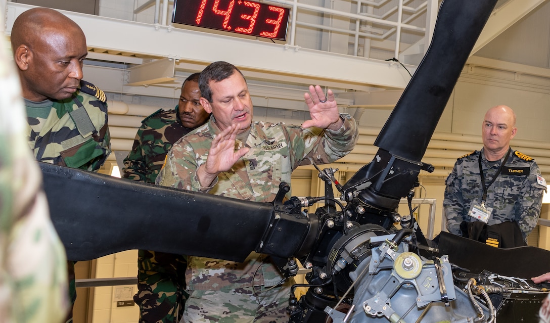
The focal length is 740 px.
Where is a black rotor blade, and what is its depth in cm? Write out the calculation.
Pixel: (147, 217)
Edge pixels: (48, 203), (264, 231)
Size in the image = √((264 - 48)² + (231 - 203)²) = 218 px
True size ≈ 84.6 cm
Distance from the camera = focal length × true size / size in the image = 740 × 84.6 / 218 = 287.2 cm
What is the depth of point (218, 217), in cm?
298.8
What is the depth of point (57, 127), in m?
3.583
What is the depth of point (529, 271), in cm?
361.8
